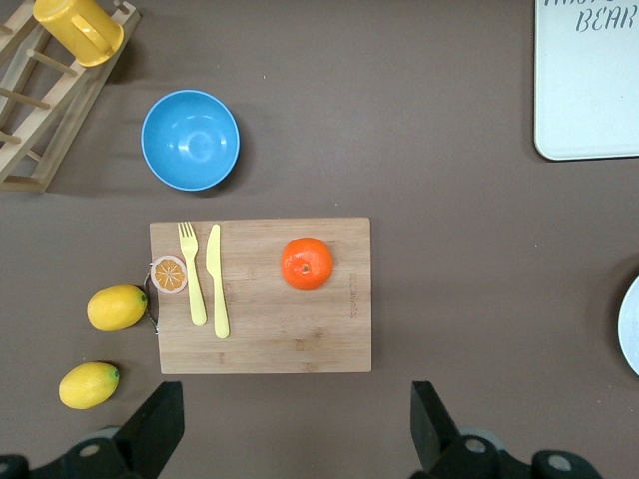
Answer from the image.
pixel of the orange ... 309,263
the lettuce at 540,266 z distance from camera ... not found
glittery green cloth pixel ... no glittery green cloth visible
